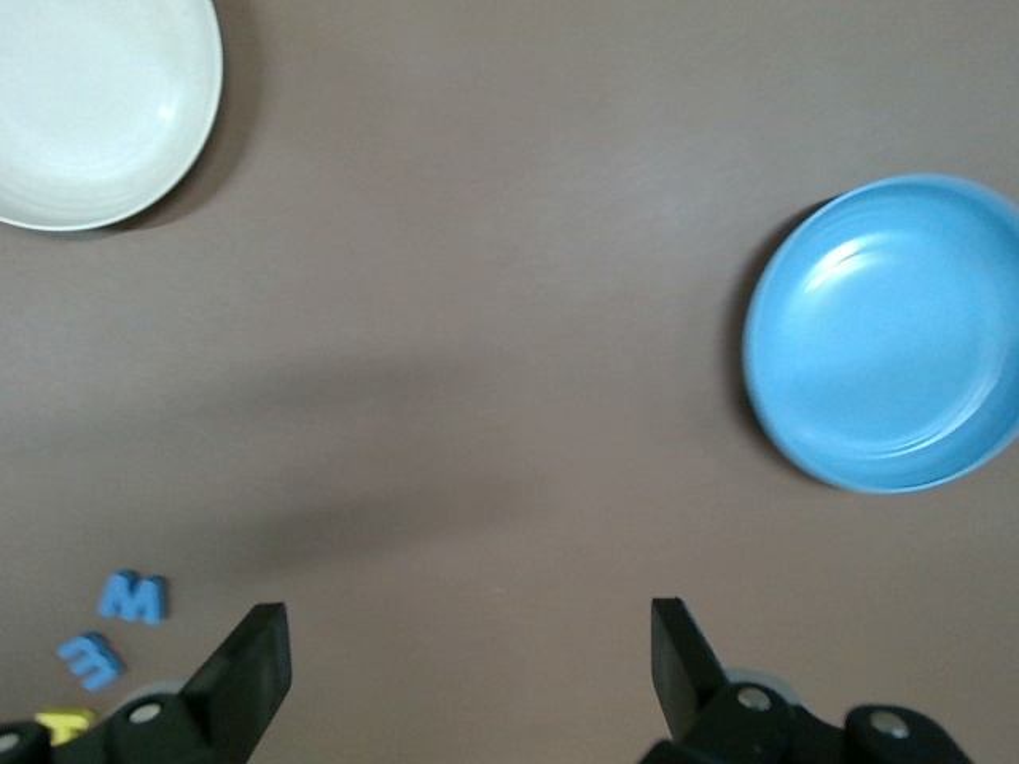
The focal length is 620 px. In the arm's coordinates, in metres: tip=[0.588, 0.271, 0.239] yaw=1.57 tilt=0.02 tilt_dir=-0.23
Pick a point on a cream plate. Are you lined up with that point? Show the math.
Cream plate: pixel (112, 83)
Spot straight below the gripper: (494, 426)
Error right in the image: about -0.227 m
Error up in the image: about 0.214 m
Image right, in the arm's axes = (cos(yaw), sin(yaw)) = (cos(1.57), sin(1.57)) = (0.001, 1.000)
Image up, in the arm's axes = (-sin(yaw), cos(yaw)) = (-1.000, 0.001)
Move = error right * image right + error up * image up = -0.227 * (0.001, 1.000) + 0.214 * (-1.000, 0.001) = (-0.214, -0.227) m
Goal = tip + move = (0.588, 0.271) + (-0.214, -0.227) = (0.374, 0.044) m
Length of the move = sqrt((-0.214)^2 + (-0.227)^2) = 0.312 m
Lined up (within 0.02 m)? 0.312 >= 0.02, so no
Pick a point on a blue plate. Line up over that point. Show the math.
Blue plate: pixel (882, 333)
Spot straight below the gripper: (494, 426)
Error right in the image: about 0.255 m
Error up in the image: about 0.059 m
Image right, in the arm's axes = (cos(yaw), sin(yaw)) = (cos(1.57), sin(1.57)) = (0.001, 1.000)
Image up, in the arm's axes = (-sin(yaw), cos(yaw)) = (-1.000, 0.001)
Move = error right * image right + error up * image up = 0.255 * (0.001, 1.000) + 0.059 * (-1.000, 0.001) = (-0.059, 0.255) m
Goal = tip + move = (0.588, 0.271) + (-0.059, 0.255) = (0.529, 0.526) m
Length of the move = sqrt((-0.059)^2 + 0.255^2) = 0.262 m
Lined up before the move (within 0.02 m)? 0.262 >= 0.02, so no
